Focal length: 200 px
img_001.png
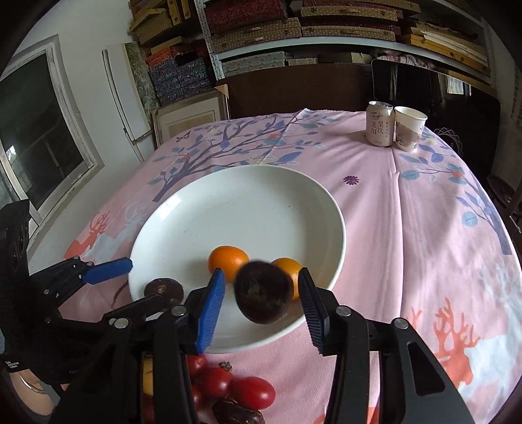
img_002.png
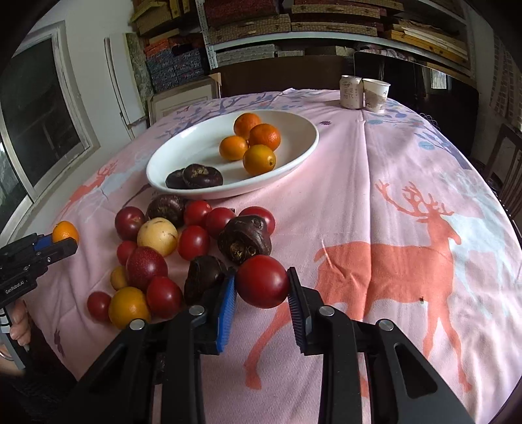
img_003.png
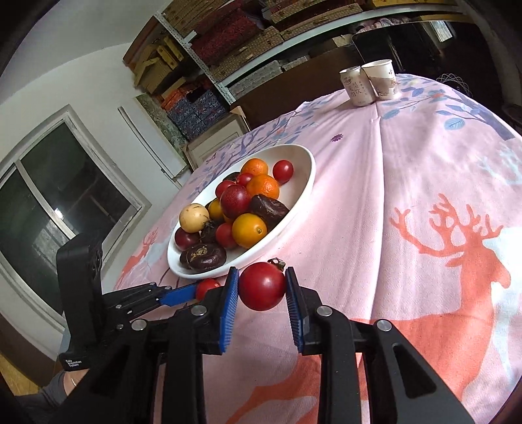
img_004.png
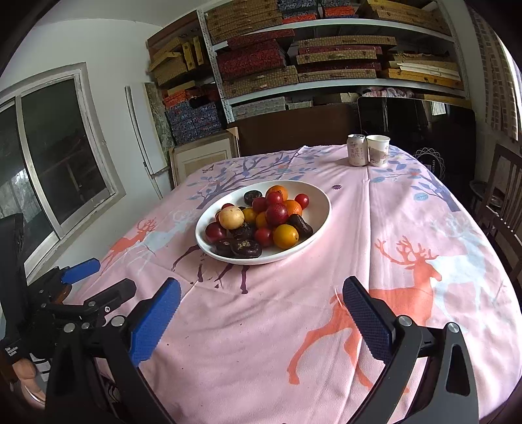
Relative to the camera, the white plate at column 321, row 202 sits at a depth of 369 mm.
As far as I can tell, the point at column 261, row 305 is 242 mm from the camera.
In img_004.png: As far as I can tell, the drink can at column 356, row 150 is 514 mm from the camera.
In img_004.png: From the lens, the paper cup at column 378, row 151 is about 477 mm away.
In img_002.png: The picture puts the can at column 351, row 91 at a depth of 393 mm.
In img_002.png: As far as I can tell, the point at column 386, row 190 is 199 mm from the camera.
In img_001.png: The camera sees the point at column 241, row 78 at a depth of 996 mm.
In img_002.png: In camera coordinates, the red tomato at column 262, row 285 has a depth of 103 mm.
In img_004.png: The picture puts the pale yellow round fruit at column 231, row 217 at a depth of 332 mm.
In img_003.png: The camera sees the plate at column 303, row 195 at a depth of 190 mm.
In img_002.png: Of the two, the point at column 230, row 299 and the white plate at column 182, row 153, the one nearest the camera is the point at column 230, row 299.
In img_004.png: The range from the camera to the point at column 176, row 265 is 349 mm.
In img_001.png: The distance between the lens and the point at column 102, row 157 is 982 mm.
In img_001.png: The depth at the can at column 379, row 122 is 318 mm.
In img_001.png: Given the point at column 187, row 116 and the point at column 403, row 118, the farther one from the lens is the point at column 187, row 116.
